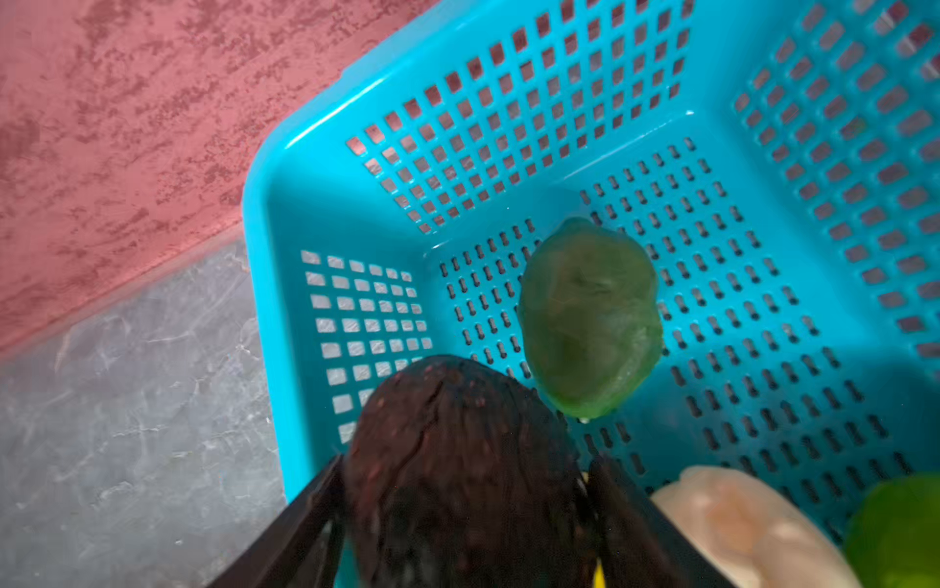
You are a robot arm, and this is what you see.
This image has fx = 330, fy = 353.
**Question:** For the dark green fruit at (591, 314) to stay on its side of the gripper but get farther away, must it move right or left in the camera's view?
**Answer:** right

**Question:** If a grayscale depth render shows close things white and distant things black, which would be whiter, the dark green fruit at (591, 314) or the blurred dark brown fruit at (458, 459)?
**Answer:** the blurred dark brown fruit

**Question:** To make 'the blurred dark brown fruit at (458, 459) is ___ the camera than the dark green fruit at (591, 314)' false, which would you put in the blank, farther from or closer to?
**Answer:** farther from

